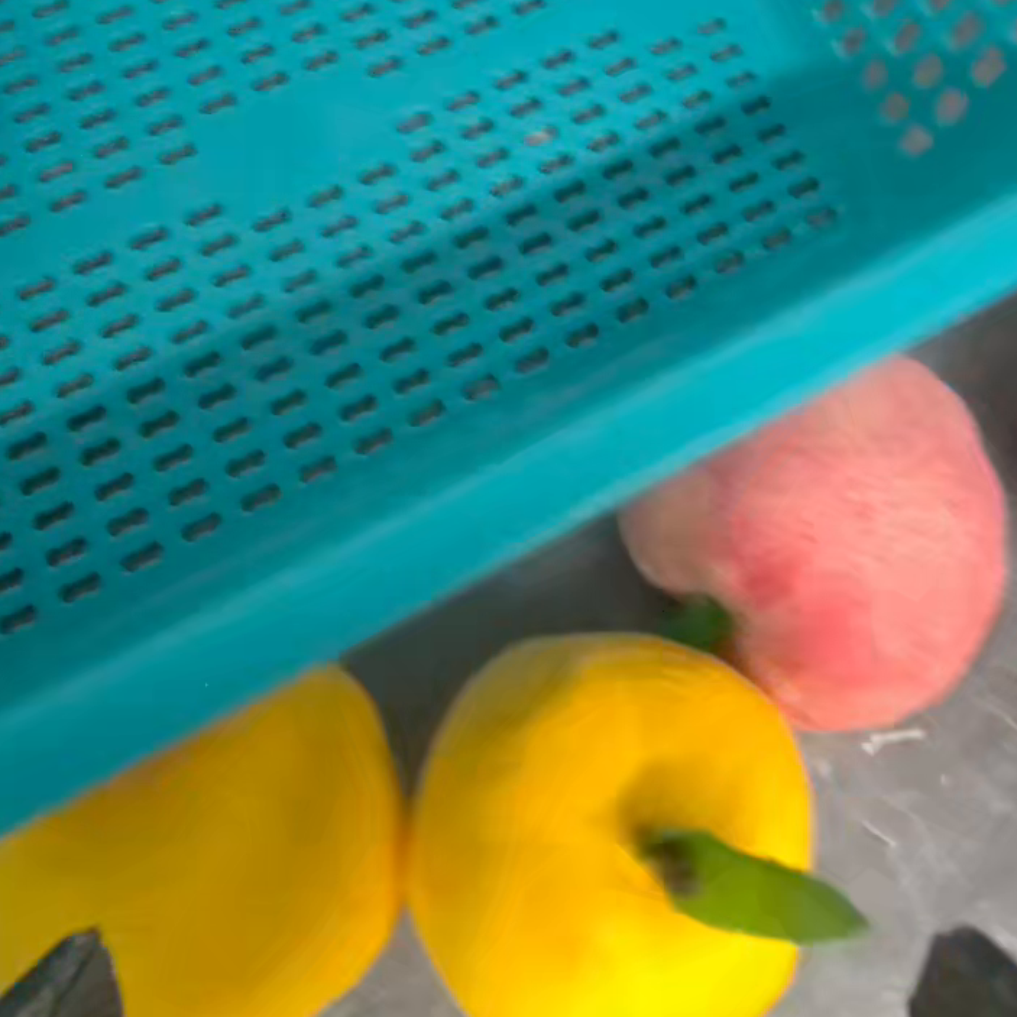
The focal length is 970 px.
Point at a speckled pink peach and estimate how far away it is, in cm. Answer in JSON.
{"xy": [836, 527], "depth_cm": 17.5}
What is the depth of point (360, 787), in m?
0.177
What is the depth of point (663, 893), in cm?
16.4
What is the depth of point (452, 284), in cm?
25.7
